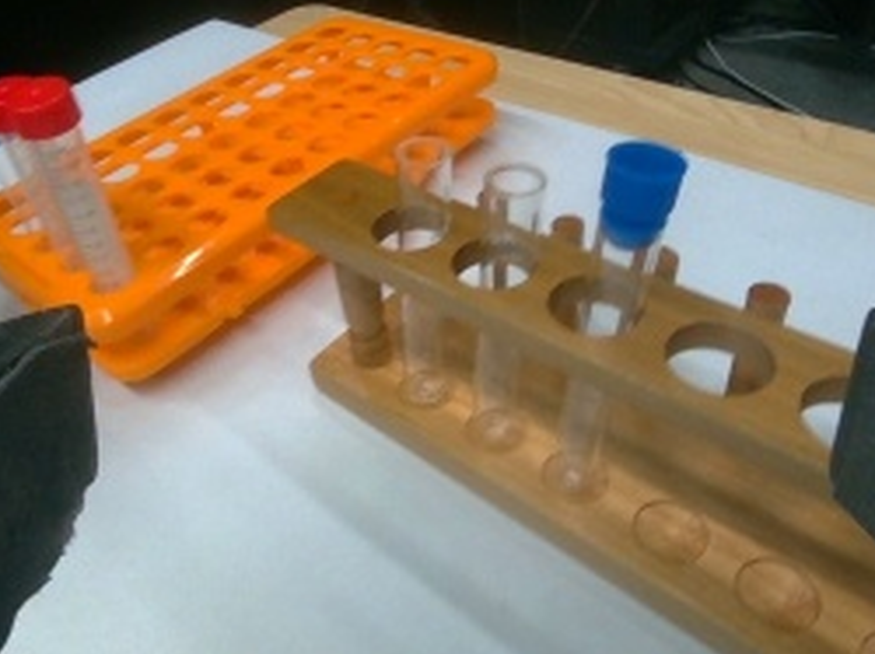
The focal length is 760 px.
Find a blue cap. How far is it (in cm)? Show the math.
Pixel: (638, 180)
Edge pixels: (625, 247), (650, 145)
Span in the image = sqrt((650 - 625)^2 + (247 - 145)^2) = 105 px
True span: about 2.2 cm
Depth = focal length * true span / span in the image = 760 * 2.2 / 105 = 15.9 cm
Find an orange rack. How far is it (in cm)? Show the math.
Pixel: (362, 85)
Edge pixels: (31, 307), (492, 56)
Span in the image = sqrt((492 - 31)^2 + (307 - 56)^2) = 525 px
True span: about 24.3 cm
Depth = focal length * true span / span in the image = 760 * 24.3 / 525 = 35.2 cm
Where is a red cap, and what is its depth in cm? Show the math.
Pixel: (47, 113)
Edge pixels: (12, 108), (78, 108)
Span in the image = 78 - 12 = 66 px
True span: about 1.9 cm
Depth = focal length * true span / span in the image = 760 * 1.9 / 66 = 21.9 cm
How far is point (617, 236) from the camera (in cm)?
16.4
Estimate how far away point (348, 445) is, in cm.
27.0
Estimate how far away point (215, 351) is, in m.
0.316
